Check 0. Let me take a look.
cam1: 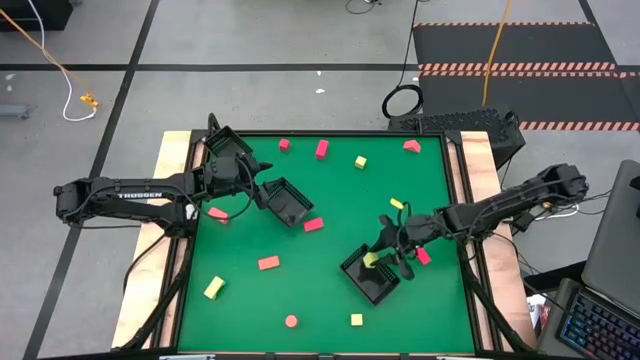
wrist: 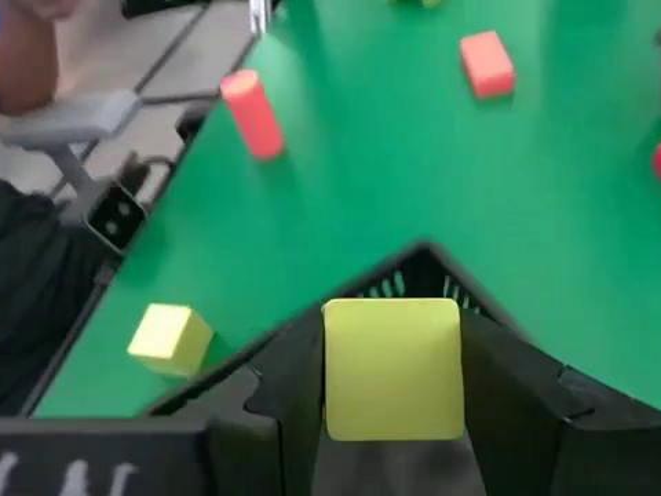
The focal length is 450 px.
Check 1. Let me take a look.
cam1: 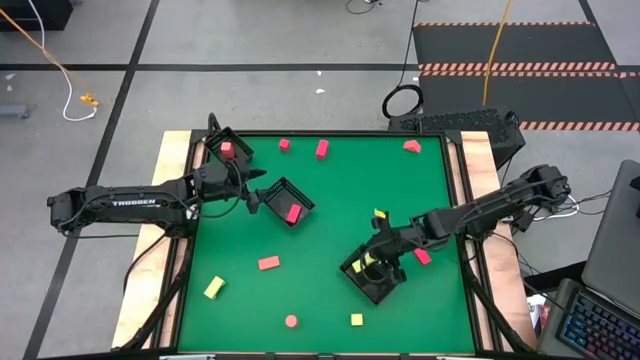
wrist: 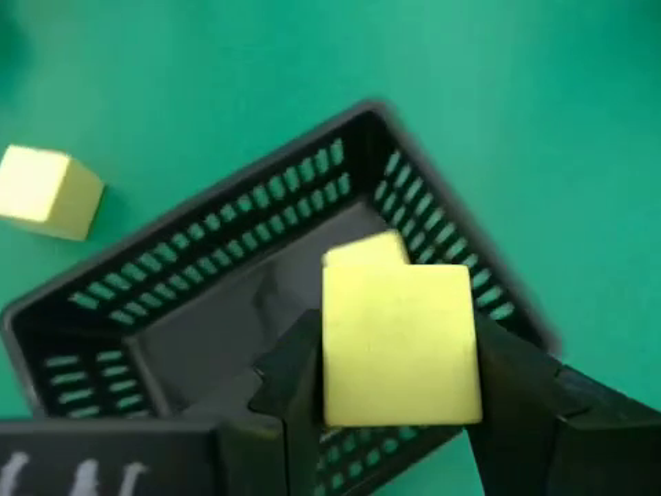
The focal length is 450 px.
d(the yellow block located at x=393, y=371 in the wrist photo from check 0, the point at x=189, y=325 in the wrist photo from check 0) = 195mm
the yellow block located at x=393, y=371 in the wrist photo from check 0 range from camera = 91mm
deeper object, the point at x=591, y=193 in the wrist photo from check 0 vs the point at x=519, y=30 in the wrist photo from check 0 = The point at x=519, y=30 in the wrist photo from check 0
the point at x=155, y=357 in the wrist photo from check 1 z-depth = 196mm
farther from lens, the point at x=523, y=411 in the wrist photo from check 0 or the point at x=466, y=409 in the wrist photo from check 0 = The point at x=466, y=409 in the wrist photo from check 0
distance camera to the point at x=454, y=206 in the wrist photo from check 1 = 148mm
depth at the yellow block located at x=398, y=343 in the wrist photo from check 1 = 84mm
